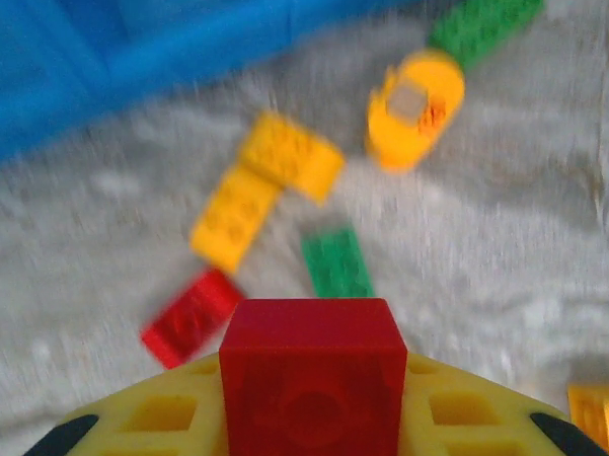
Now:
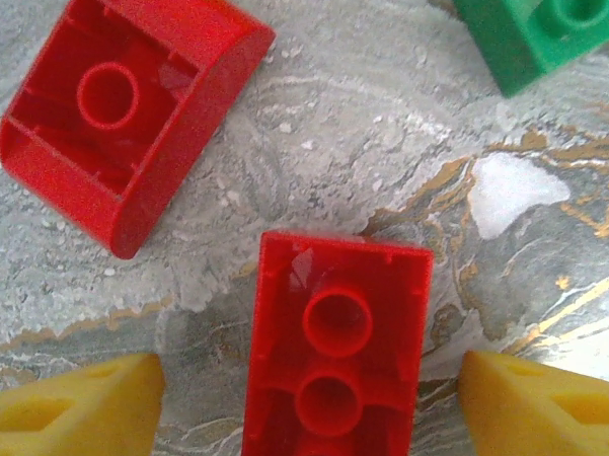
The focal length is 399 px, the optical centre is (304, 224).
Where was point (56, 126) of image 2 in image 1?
[162, 326]
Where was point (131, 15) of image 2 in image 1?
[201, 301]
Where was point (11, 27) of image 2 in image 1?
[143, 267]
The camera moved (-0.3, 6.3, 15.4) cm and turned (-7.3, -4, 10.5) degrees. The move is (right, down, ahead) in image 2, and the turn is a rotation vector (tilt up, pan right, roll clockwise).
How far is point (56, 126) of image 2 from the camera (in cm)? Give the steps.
Match in image 1: (162, 326)
Lens distortion: small
With the camera's turn undone = (162, 326) rotated by (7.3, 4, -10.5) degrees = (211, 292)
Parallax in y = 292 - 126 = 166 px
Pixels from centre = 292 - 224 = 68 px
Depth = (focal length * move down - pixels from centre * move ahead) / parallax = (399 * 6.3 - 68 * 15.4) / 166 = (2513.7 - 1047.2) / 166 = 1466.5 / 166 = 8.8 cm
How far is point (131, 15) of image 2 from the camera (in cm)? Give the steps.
Match in image 1: (201, 301)
Lens distortion: small
With the camera's turn undone = (201, 301) rotated by (7.3, 4, -10.5) degrees = (242, 263)
Parallax in y = 263 - 15 = 248 px
Pixels from centre = 263 - 224 = 39 px
Depth = (focal length * move down - pixels from centre * move ahead) / parallax = (399 * 6.3 - 39 * 15.4) / 248 = (2513.7 - 600.6) / 248 = 1913.1 / 248 = 7.7 cm
